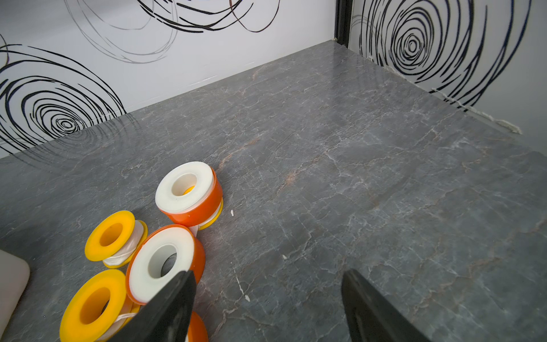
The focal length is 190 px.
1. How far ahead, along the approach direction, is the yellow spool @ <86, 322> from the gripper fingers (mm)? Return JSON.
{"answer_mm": 34}
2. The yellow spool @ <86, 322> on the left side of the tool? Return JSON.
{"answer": true}
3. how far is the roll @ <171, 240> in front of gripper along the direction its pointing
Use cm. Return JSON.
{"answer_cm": 8.9}
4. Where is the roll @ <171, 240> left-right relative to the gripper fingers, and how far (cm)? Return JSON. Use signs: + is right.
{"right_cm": -10.5}
